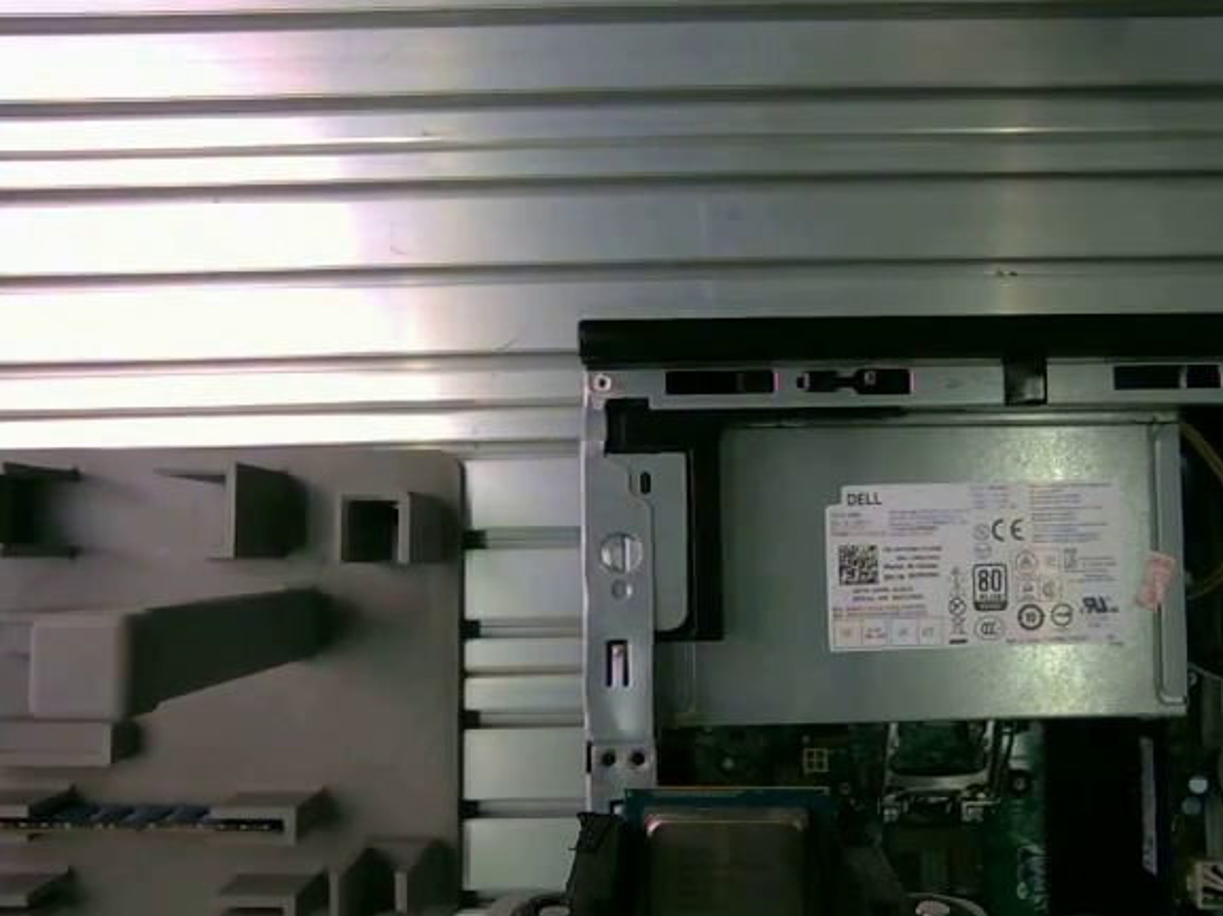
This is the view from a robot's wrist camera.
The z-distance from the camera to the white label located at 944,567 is 21.6 cm.
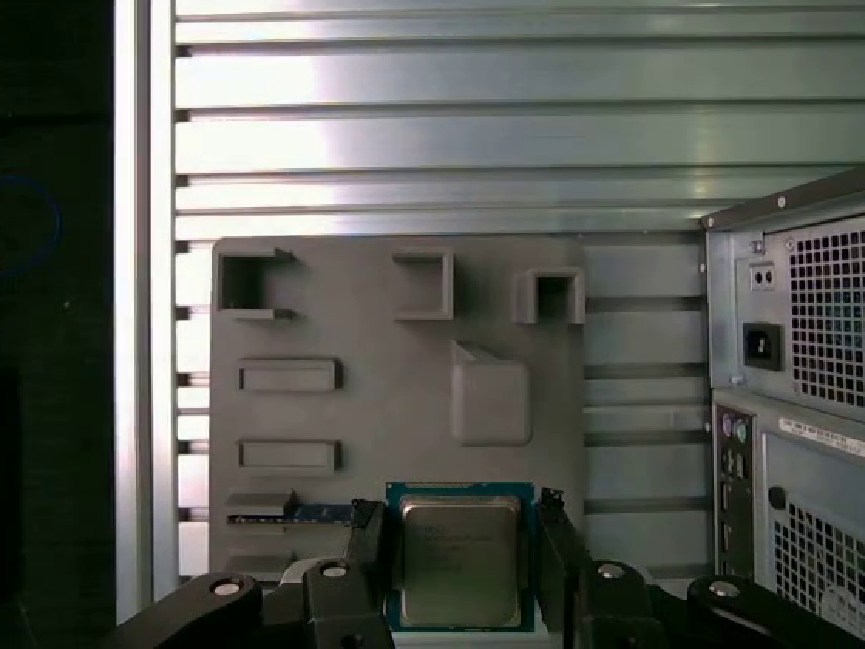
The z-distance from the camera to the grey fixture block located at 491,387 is 21.9 cm.
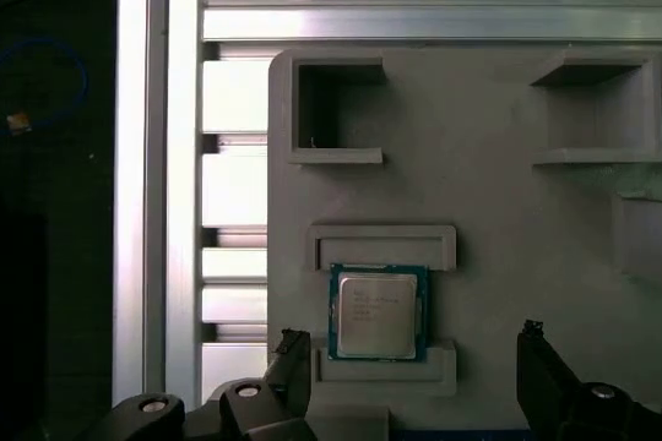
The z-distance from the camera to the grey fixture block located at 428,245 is 18.8 cm.
